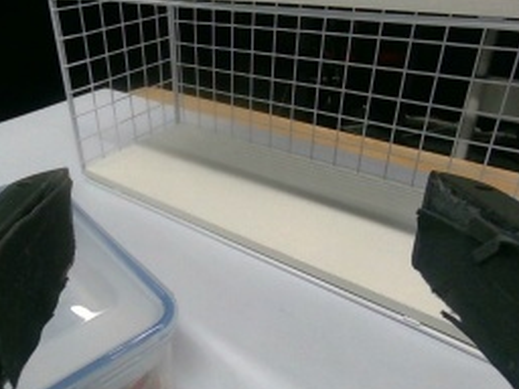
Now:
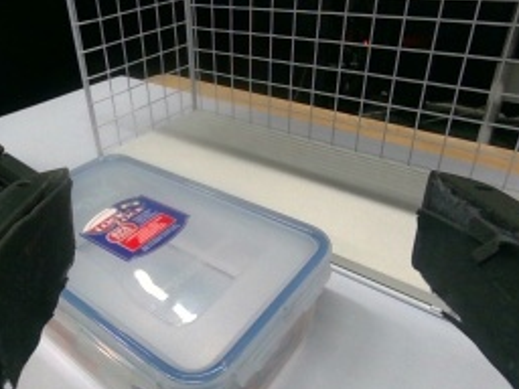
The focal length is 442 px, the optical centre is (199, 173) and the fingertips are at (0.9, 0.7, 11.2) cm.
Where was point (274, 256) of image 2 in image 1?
[258, 270]
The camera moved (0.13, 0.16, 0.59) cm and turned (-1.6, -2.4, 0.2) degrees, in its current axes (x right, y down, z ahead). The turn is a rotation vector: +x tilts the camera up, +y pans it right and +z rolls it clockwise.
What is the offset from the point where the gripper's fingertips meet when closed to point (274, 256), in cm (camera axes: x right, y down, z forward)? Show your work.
Same point in image 1: (258, 270)
Lens distortion: small
Corrected for the turn = (258, 270) rotated by (1.6, 2.4, -0.2) degrees = (277, 257)
Parallax in x = 277 − 274 = 3 px, too small to triangulate
Estimated depth ≈ 23.6 cm
Right of the camera = (x − centre x) × depth / focal length = (274 − 199) × 23.6 / 442 = 4.0 cm
Down from the camera = (y − centre y) × depth / focal length = (256 − 173) × 23.6 / 442 = 4.4 cm
Offset = (right, down, depth) − fingertips = (4.0, 4.4, 23.6) − (0.9, 0.7, 11.2) = (3.1, 3.7, 12.4) cm
Would the fingertips close on that exact spot? no
